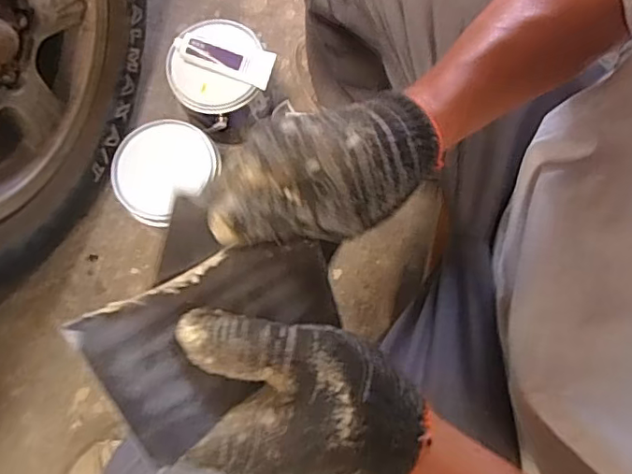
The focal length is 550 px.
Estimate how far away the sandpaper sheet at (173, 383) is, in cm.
26.3
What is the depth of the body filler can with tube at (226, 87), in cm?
87.8
